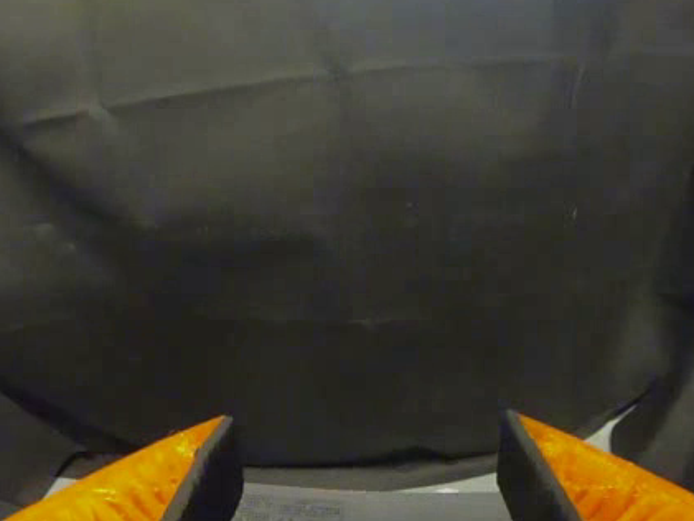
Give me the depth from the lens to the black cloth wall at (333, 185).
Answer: 68.3cm.
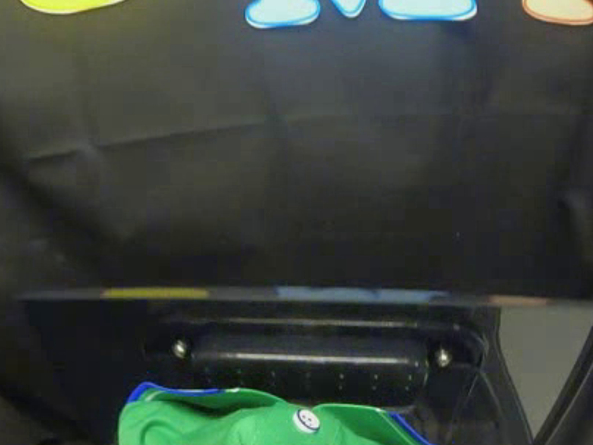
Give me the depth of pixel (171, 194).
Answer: 79.0cm.
